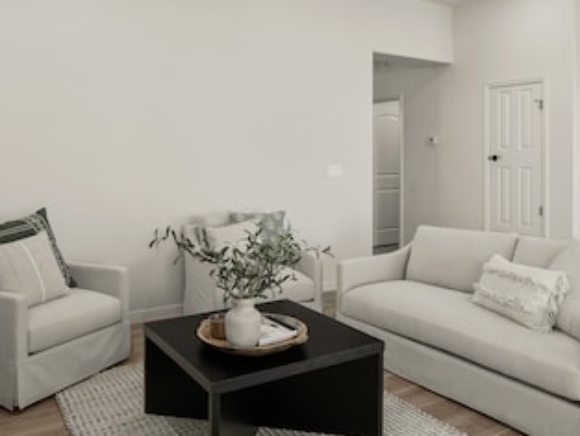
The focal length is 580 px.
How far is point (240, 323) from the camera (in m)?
2.373
